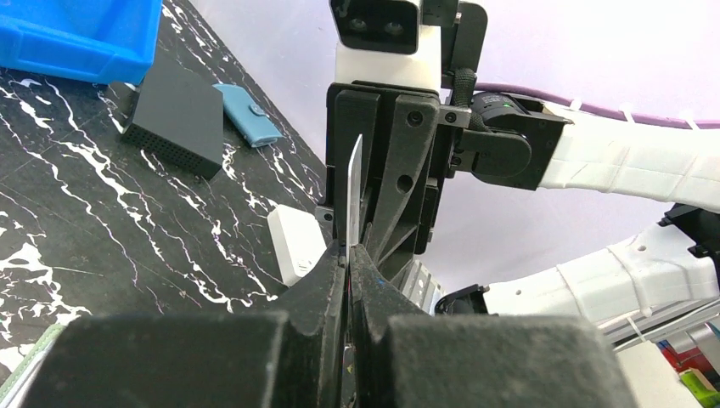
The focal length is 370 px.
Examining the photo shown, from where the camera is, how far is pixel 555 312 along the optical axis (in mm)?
358

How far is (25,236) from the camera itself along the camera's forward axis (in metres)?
0.248

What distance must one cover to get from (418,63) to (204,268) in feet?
0.876

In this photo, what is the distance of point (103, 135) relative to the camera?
34.7 cm

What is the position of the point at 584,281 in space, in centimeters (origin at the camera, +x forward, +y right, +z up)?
(35.1, 22.3, -7.2)

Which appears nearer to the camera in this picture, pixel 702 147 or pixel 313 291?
pixel 313 291

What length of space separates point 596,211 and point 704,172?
1.119 ft

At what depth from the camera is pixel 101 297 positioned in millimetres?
261

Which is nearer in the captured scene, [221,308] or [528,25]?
[221,308]

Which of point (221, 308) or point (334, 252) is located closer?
point (334, 252)

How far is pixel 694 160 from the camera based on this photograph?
0.282 meters

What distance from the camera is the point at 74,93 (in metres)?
0.352

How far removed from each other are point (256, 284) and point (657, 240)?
39.1 cm

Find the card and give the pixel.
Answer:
(352, 191)

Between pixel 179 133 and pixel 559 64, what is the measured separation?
0.547 m

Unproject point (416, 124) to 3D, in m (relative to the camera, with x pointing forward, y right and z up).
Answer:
(0.182, 0.031, 0.041)

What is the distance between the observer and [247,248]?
403 millimetres

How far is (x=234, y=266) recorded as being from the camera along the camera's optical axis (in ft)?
1.226
